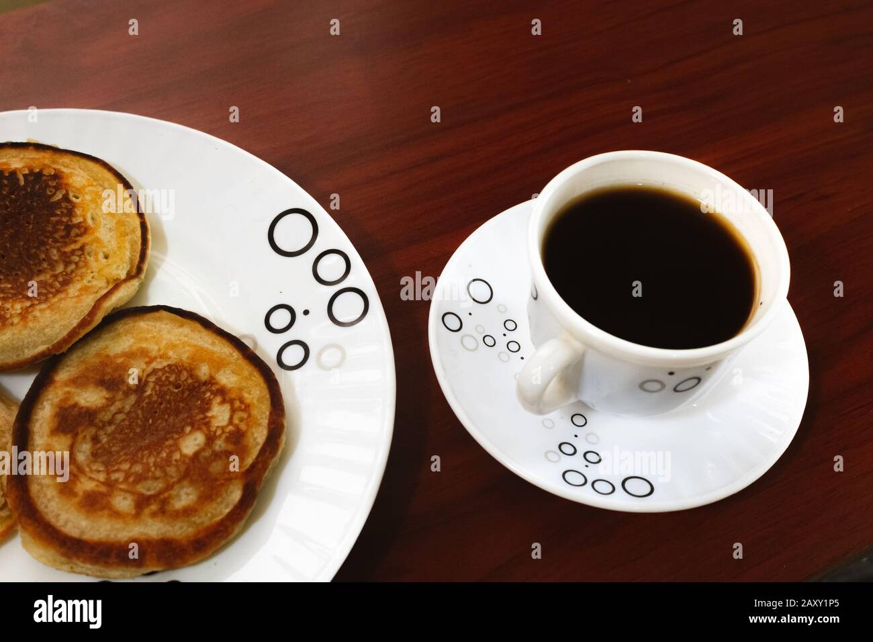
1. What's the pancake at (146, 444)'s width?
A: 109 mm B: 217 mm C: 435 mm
A
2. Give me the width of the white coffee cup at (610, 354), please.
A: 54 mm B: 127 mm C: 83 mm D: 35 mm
C
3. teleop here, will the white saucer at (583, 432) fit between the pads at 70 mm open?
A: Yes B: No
B
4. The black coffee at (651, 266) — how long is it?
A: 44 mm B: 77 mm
B
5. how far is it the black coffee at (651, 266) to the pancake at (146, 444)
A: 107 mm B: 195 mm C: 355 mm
B
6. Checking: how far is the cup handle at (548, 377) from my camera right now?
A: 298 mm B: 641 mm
A
